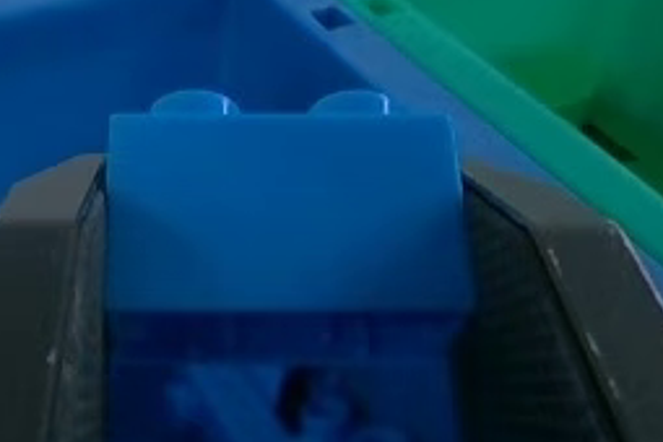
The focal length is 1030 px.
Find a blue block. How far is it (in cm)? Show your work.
Location: (282, 211)
Edge pixels: (110, 213), (461, 213)
Span in the image = 461 - 110 = 351 px
Physical span ≈ 3.1 cm
Distance = focal length * physical span / span in the image = 1030 * 3.1 / 351 = 9.1 cm
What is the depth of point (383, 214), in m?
0.090
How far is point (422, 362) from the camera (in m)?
0.092
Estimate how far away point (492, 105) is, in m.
0.157
